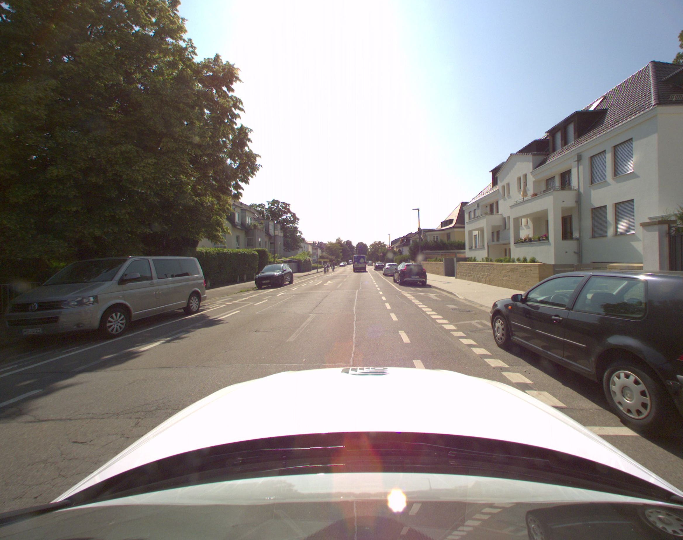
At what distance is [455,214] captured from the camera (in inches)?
2040

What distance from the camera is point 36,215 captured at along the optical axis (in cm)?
949

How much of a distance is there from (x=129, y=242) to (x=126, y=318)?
6720 millimetres

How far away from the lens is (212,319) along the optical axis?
8.68 m

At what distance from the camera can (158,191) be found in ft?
35.1

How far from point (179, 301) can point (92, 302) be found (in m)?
2.67

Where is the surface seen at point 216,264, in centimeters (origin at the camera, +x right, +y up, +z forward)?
(-892, 42, 2112)

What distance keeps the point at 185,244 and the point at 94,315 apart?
41.0 ft

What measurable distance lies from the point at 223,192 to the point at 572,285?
11.8 meters

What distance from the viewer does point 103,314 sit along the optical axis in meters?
6.63

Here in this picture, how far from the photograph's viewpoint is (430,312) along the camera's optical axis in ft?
27.3

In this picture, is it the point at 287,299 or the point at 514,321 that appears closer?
the point at 514,321

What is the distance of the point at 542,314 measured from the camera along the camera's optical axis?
3.73 metres

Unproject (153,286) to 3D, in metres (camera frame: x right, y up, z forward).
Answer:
(-5.10, -0.42, 8.15)

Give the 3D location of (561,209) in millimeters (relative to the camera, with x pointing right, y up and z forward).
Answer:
(13330, 3587, 16129)

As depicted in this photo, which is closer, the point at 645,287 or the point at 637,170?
the point at 645,287

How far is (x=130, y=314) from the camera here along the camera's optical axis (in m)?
7.38

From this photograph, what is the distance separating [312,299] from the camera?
12.2 meters

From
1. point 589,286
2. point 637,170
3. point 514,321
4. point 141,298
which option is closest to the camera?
point 589,286

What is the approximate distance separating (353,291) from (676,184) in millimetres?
15314

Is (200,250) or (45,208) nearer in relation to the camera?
(45,208)

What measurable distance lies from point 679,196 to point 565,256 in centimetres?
555

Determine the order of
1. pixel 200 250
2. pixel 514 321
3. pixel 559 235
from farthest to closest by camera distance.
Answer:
1. pixel 200 250
2. pixel 559 235
3. pixel 514 321
